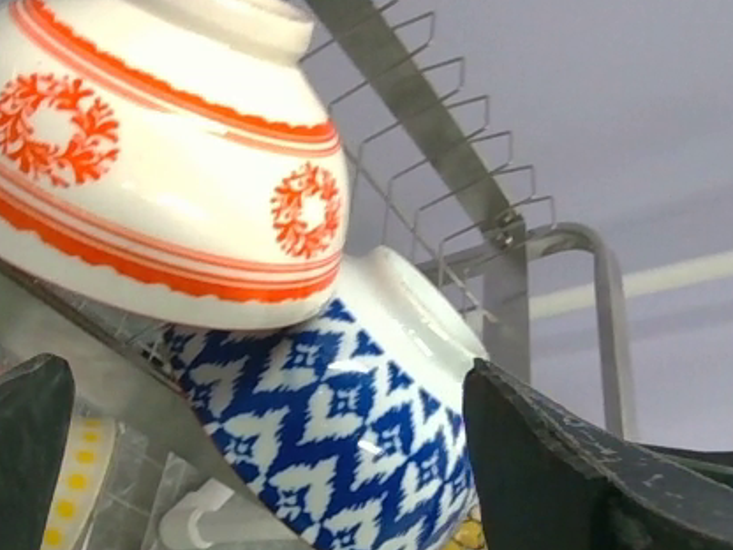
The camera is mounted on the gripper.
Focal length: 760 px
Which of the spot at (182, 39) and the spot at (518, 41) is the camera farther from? the spot at (518, 41)
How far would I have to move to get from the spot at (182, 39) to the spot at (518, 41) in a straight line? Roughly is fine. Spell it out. five hundred fifty-four millimetres
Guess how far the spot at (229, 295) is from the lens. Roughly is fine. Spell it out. one hundred fifty-seven millimetres
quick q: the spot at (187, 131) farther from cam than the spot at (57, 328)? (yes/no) no
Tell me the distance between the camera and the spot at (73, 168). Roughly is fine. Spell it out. one hundred thirty-nine millimetres
